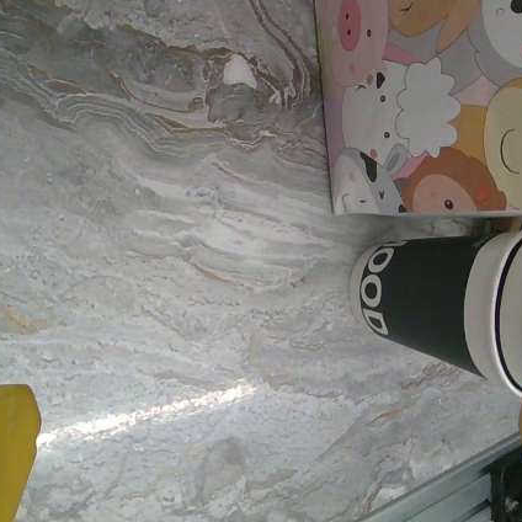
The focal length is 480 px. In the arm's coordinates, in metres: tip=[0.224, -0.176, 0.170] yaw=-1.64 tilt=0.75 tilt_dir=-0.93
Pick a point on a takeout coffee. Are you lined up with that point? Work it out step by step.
Takeout coffee: pixel (510, 307)
Going straight down, the gripper lands at: (79, 308)
Gap right in the image ≈ 0.159 m
Gap up in the image ≈ 0.001 m
Image right, in the arm's axes = (cos(yaw), sin(yaw)) = (cos(-1.64), sin(-1.64)) = (-0.069, -0.998)
Image up, in the arm's axes = (-sin(yaw), cos(yaw)) = (0.998, -0.069)
Move = gap right · image right + gap up · image up = 0.159 · (-0.069, -0.998) + 0.001 · (0.998, -0.069) = (-0.010, -0.159) m
Target = tip + move = (0.224, -0.176) + (-0.010, -0.159) = (0.214, -0.335) m
Distance to move = √((-0.010)² + (-0.159)²) = 0.159 m
Lined up (within 0.02 m)? 0.159 ≥ 0.02, so no
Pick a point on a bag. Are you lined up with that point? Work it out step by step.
Bag: pixel (461, 68)
Going straight down, the gripper lands at: (79, 308)
Gap right in the image ≈ 0.137 m
Gap up in the image ≈ 0.108 m
Image right, in the arm's axes = (cos(yaw), sin(yaw)) = (cos(-1.64), sin(-1.64)) = (-0.069, -0.998)
Image up, in the arm's axes = (-sin(yaw), cos(yaw)) = (0.998, -0.069)
Move = gap right · image right + gap up · image up = 0.137 · (-0.069, -0.998) + 0.108 · (0.998, -0.069) = (0.098, -0.144) m
Target = tip + move = (0.224, -0.176) + (0.098, -0.144) = (0.322, -0.320) m
Distance to move = √(0.098² + (-0.144)²) = 0.174 m
Lined up (within 0.02 m)? 0.174 ≥ 0.02, so no
